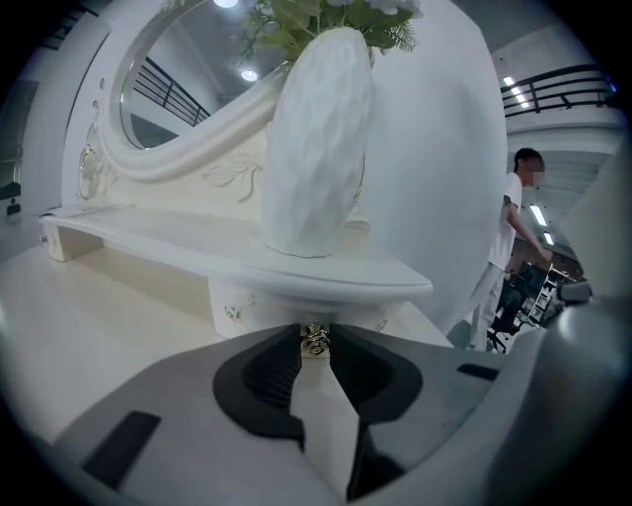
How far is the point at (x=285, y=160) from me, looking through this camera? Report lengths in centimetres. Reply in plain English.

The point at (x=285, y=160) is at a depth of 7.9 centimetres.

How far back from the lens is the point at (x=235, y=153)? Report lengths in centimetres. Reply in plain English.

The estimated depth of the point at (x=235, y=153) from the camera is 16.2 centimetres.

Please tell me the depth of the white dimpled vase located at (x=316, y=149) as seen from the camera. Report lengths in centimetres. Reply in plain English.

The white dimpled vase located at (x=316, y=149) has a depth from the camera of 7.4 centimetres.

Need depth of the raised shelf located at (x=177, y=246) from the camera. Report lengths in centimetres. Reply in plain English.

The z-distance from the camera to the raised shelf located at (x=177, y=246) is 7.7 centimetres.

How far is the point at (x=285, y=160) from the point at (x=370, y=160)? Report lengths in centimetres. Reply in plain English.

The segment joining the point at (x=285, y=160) and the point at (x=370, y=160) has a length of 20.4 centimetres.

